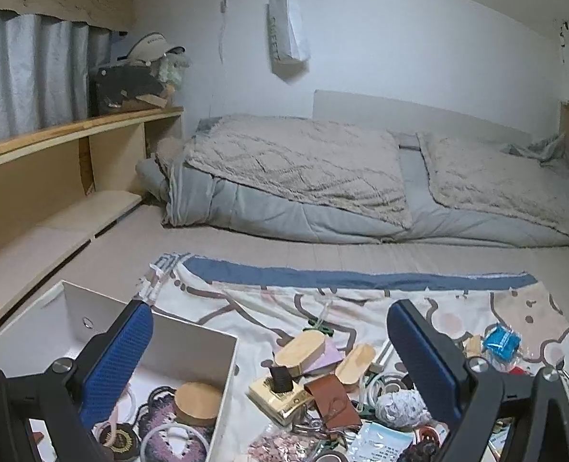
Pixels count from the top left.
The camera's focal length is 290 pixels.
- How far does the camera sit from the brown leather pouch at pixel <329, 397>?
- Approximately 34.5 centimeters
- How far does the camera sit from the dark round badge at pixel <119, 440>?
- Approximately 22.6 centimeters
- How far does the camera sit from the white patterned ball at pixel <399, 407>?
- Approximately 28.8 centimeters
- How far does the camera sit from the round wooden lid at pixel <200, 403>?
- Approximately 30.7 centimeters
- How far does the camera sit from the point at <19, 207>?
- Approximately 57.7 centimeters
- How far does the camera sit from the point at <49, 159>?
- Approximately 68.1 centimeters
